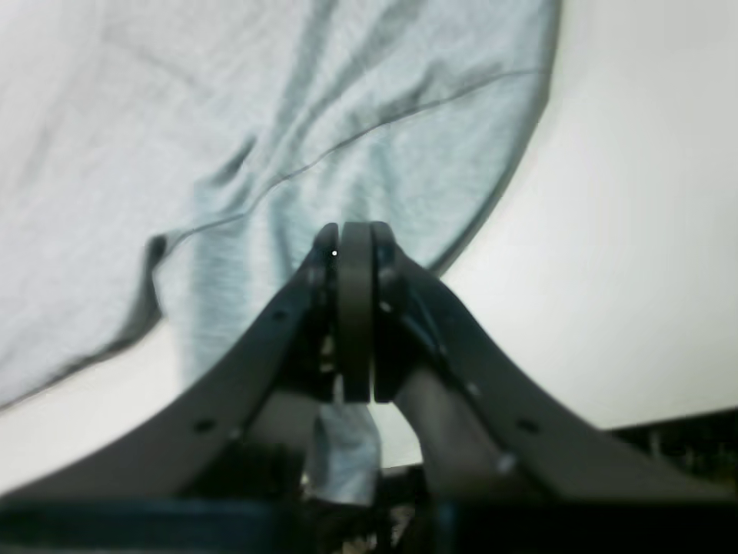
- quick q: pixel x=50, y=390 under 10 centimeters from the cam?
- No.
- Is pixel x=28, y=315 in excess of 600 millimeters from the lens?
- No.
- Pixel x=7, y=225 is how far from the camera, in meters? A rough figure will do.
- Approximately 0.36 meters.
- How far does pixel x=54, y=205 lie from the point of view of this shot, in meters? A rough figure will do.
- Approximately 0.35 meters.
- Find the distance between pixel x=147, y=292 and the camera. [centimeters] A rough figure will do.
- Approximately 29 centimeters.
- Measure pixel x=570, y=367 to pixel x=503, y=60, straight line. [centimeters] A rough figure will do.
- Approximately 16 centimeters.
